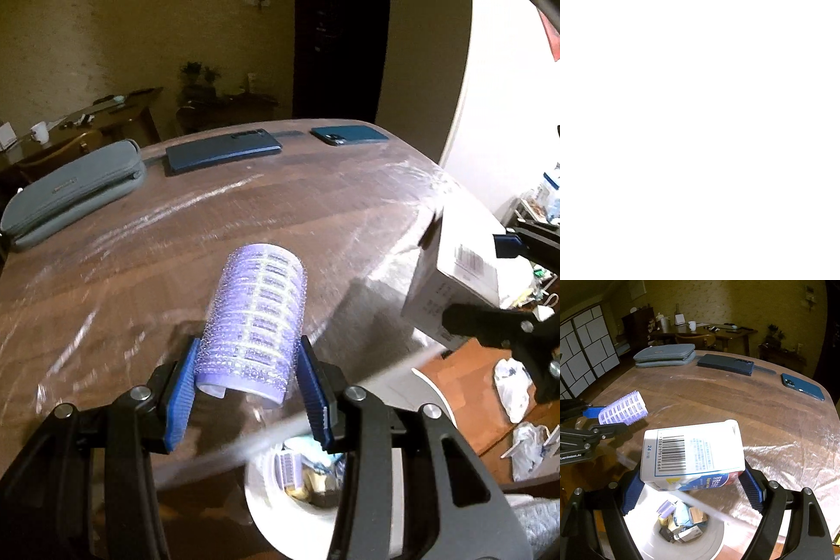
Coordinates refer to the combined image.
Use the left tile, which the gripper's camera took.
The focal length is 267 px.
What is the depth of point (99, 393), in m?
0.158
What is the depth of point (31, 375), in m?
0.162
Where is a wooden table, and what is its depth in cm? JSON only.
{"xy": [205, 224], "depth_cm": 25.7}
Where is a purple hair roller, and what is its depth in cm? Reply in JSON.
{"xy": [256, 318], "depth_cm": 10.7}
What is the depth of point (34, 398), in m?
0.150
